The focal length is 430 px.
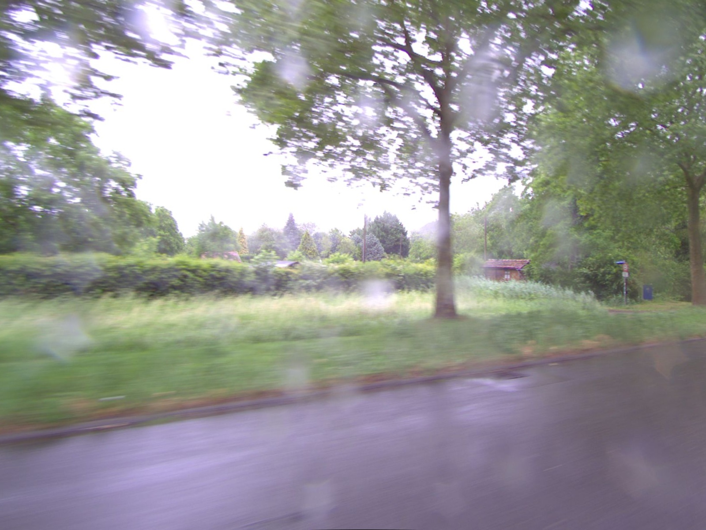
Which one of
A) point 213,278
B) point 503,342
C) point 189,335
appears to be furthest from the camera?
point 213,278

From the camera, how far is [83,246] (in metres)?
22.8

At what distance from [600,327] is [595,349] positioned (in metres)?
1.33

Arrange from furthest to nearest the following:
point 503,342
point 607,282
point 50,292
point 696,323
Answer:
point 607,282, point 50,292, point 696,323, point 503,342

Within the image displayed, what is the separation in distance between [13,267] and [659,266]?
42.6 m

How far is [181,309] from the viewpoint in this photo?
17.3 m

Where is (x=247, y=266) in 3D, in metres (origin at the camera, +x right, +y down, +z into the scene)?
(-5.66, 0.07, 23.60)

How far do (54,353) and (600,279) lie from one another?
1369 inches

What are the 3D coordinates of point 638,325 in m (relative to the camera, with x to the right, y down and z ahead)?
(6.47, 1.32, 9.62)

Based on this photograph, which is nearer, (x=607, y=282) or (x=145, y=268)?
(x=145, y=268)

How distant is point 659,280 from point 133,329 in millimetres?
38113

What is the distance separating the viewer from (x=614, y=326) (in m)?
9.00

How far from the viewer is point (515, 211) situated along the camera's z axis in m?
38.0

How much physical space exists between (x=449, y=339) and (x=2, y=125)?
898 cm

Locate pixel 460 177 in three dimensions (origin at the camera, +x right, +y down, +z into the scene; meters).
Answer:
(4.08, -3.19, 16.43)

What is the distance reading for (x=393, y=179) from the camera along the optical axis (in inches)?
736

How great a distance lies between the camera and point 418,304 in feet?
74.5

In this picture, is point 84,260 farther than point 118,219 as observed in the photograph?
No

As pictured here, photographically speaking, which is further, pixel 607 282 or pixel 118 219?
pixel 607 282

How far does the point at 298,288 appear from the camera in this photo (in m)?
25.4

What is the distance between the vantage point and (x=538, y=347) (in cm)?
757

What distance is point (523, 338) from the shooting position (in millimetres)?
7852

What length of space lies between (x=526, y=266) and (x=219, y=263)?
27.0 meters
